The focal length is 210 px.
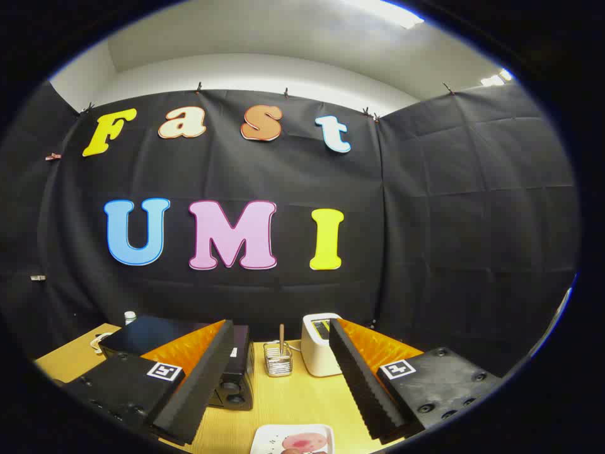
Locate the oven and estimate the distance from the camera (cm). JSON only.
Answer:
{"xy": [238, 379], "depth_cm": 24.8}

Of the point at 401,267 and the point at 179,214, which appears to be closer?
the point at 179,214

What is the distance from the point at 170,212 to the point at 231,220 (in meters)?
0.27

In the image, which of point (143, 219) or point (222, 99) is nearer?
point (143, 219)

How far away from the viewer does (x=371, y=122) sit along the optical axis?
113.8 centimetres

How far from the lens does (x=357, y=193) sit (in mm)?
1023

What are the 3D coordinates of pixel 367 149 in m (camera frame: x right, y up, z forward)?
(0.386, 0.520, 1.098)

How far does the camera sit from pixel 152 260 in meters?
0.68

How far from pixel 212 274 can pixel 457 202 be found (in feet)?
3.59

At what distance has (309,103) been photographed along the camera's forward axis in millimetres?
1034

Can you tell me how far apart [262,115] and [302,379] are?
1276mm

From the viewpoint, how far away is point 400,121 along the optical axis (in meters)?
0.94

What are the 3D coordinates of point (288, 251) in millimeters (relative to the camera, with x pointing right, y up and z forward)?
(-60, -118, 872)

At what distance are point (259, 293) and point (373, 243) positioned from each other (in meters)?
0.62

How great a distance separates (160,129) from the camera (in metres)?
0.74

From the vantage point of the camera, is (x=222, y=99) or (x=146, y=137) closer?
(x=146, y=137)

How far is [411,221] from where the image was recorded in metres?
0.91

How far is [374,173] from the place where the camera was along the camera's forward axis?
3.557ft
